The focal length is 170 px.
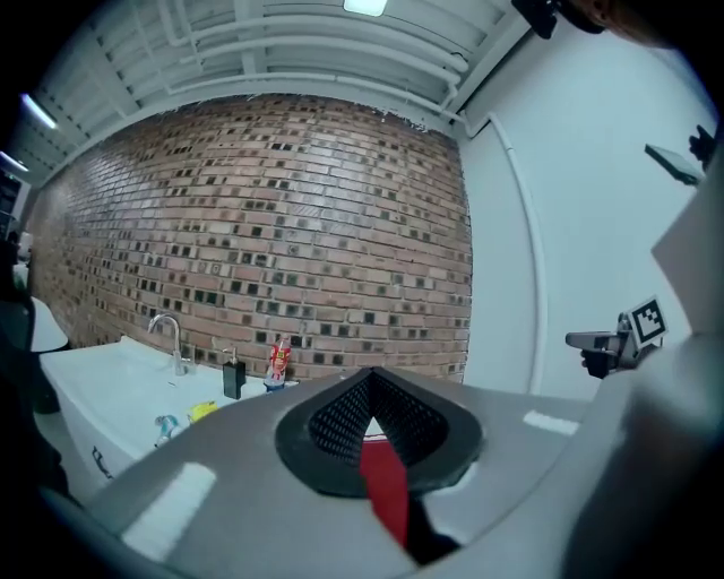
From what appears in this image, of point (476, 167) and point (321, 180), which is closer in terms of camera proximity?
point (321, 180)

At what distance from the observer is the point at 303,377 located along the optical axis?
0.62 metres

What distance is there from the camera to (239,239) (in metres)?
0.60

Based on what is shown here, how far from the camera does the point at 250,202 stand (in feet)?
2.05

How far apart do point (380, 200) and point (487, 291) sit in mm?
705

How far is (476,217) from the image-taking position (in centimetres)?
86.7

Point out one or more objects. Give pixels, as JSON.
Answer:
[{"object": "tablecloth", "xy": [387, 485]}]

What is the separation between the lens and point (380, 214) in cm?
77.0

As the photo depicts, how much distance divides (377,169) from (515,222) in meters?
0.73

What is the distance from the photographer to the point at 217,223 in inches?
22.81

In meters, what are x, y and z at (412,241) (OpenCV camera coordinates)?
(0.217, -0.215, 0.799)

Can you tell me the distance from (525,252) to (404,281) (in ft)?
1.84

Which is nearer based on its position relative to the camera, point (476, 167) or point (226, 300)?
point (226, 300)

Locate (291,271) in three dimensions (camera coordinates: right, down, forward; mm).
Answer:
(-306, -55, 650)

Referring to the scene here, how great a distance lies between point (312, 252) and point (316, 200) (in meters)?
0.24

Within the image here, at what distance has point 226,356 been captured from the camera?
548 mm

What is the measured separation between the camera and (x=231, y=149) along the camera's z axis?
603 mm
